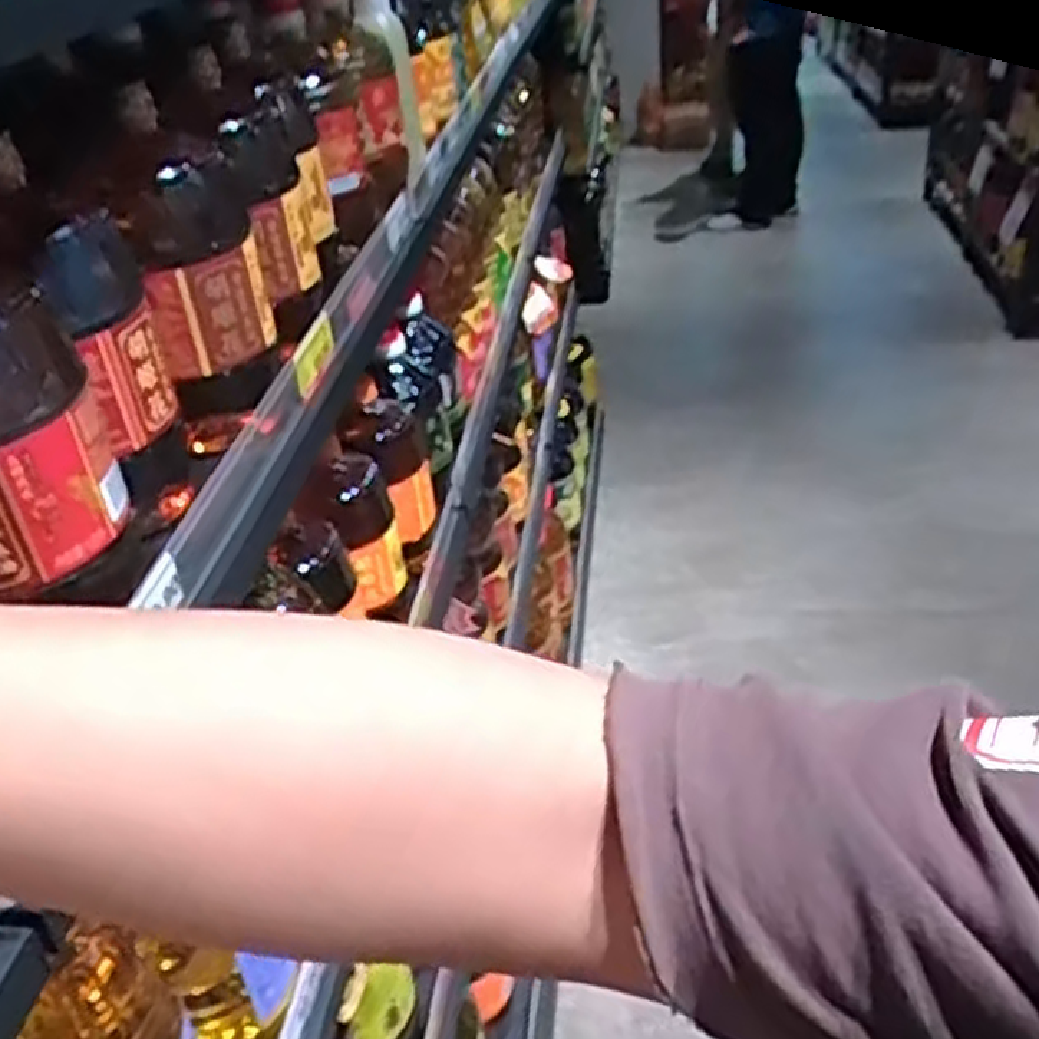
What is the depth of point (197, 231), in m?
0.70
